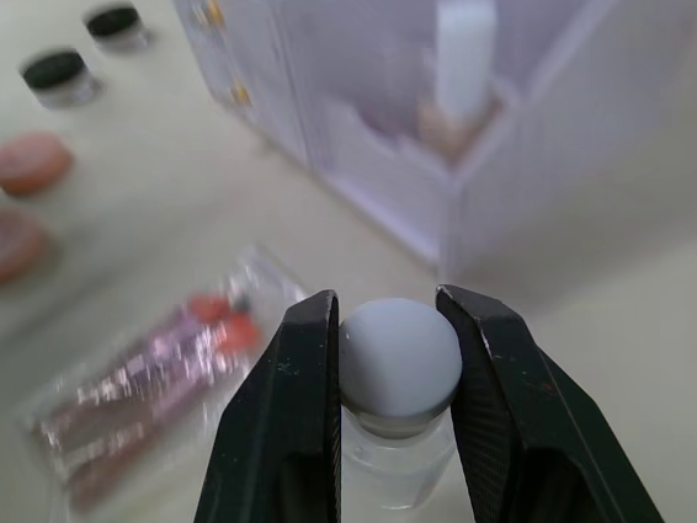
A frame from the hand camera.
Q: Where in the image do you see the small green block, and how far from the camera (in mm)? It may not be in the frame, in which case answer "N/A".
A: N/A
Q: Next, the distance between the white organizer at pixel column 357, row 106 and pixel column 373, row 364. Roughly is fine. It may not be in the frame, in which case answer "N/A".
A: Approximately 216 mm.
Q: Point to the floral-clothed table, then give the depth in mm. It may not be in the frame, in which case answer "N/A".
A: N/A
